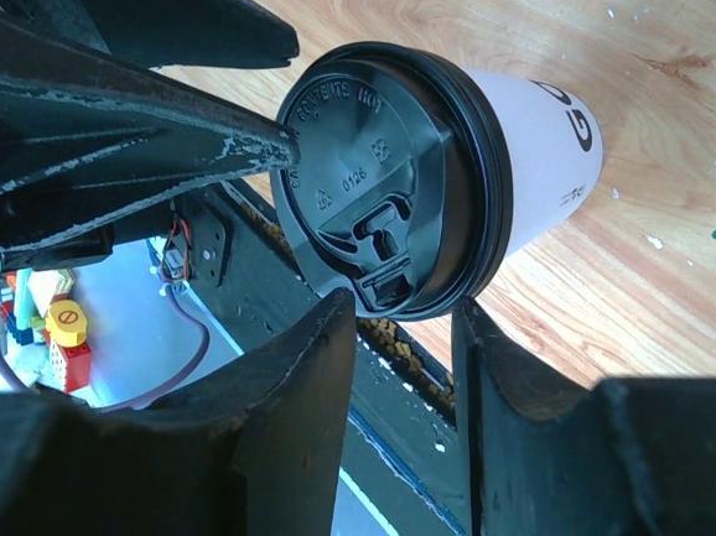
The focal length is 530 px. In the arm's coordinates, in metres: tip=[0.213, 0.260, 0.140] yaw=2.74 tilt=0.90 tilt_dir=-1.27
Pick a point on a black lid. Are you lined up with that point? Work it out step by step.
Black lid: at (394, 196)
Spot straight below the gripper: (412, 296)
Error right in the picture ≈ -0.007 m
Error up in the picture ≈ 0.029 m
Picture right, in the arm's axes = (cos(yaw), sin(yaw)) = (cos(2.74), sin(2.74)) = (-0.920, 0.391)
Picture up, in the arm's axes = (-sin(yaw), cos(yaw)) = (-0.391, -0.920)
Move = error right × picture right + error up × picture up = -0.007 × (-0.920, 0.391) + 0.029 × (-0.391, -0.920) = (-0.005, -0.029) m
Target = tip + move = (0.213, 0.260) + (-0.005, -0.029) = (0.208, 0.231) m
Distance to move = √((-0.005)² + (-0.029)²) = 0.029 m
Lined up (within 0.02 m)? 0.029 ≥ 0.02, so no
